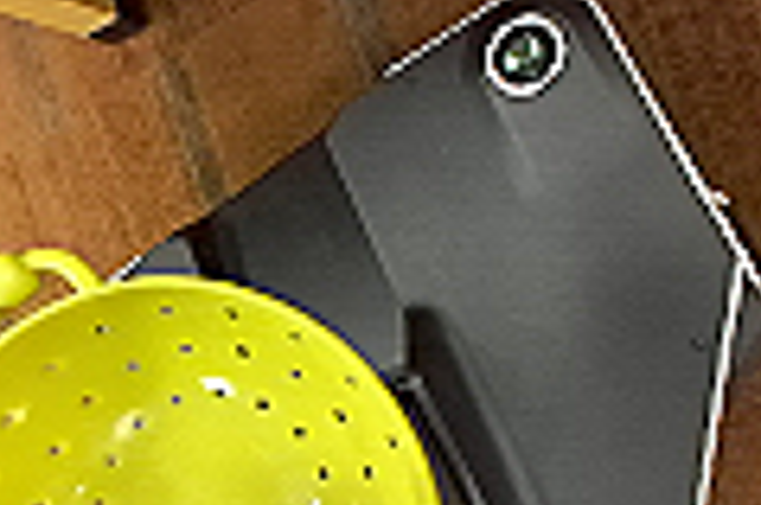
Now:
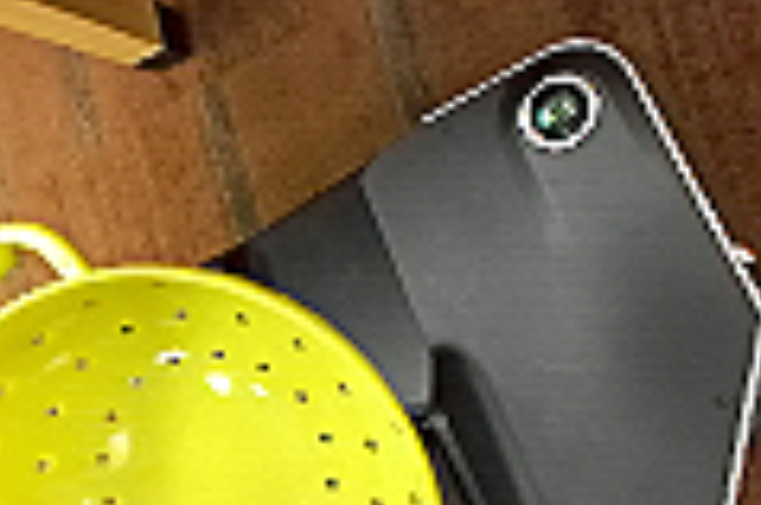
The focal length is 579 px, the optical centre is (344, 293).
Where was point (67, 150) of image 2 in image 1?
[25, 130]
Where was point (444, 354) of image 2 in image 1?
[418, 315]
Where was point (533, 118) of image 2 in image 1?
[499, 61]
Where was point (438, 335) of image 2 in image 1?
[411, 295]
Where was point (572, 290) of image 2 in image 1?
[545, 241]
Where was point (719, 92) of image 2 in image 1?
[687, 39]
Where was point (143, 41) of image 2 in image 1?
[95, 9]
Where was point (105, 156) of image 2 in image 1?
[65, 135]
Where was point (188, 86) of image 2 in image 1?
[147, 56]
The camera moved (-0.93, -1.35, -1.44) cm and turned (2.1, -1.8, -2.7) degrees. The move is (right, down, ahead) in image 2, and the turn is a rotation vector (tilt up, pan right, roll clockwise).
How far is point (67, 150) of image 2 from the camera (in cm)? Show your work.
Same point in image 1: (25, 130)
Lens distortion: small
Without the rotation = (25, 130) rotated by (-2.1, 1.8, 2.7) degrees = (59, 141)
Parallax in y = 141 - 150 = -9 px, too small to triangulate
Depth ≈ 108.8 cm
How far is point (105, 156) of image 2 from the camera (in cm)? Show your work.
Same point in image 1: (65, 135)
Lens distortion: small
Without the rotation = (65, 135) rotated by (-2.1, 1.8, 2.7) degrees = (97, 147)
Parallax in y = 147 - 156 = -9 px, too small to triangulate
Depth ≈ 104.2 cm
